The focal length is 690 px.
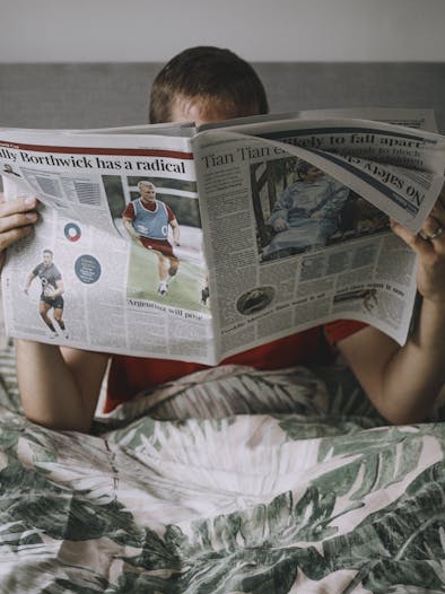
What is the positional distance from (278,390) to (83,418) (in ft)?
0.93

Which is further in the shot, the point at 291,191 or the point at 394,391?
the point at 394,391

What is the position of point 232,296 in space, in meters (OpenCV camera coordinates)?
(0.01, 0.00, 0.79)

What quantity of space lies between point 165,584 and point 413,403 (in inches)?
19.3

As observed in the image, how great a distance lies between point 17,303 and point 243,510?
0.37 metres

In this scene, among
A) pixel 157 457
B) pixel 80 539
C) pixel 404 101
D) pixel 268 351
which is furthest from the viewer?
pixel 404 101

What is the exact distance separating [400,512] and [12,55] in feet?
4.02

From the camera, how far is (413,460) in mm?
745

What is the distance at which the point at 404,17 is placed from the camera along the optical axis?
1496mm

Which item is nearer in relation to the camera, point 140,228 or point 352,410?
point 140,228

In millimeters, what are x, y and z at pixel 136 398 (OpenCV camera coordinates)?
(-131, 153, 1039)

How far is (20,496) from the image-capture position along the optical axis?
0.71 meters

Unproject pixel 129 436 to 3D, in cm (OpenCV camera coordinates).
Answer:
(-13, 19, 93)

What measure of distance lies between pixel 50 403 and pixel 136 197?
351 mm

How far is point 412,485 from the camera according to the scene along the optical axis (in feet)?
2.36

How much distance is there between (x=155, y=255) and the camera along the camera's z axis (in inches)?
30.6

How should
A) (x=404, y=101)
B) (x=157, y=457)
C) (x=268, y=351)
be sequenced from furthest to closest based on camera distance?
1. (x=404, y=101)
2. (x=268, y=351)
3. (x=157, y=457)

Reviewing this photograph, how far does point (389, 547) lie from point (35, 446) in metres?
0.41

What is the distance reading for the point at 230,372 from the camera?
3.28ft

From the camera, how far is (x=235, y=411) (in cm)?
99

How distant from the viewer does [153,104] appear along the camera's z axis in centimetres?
93

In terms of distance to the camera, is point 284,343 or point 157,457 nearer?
point 157,457

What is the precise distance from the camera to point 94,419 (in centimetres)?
105
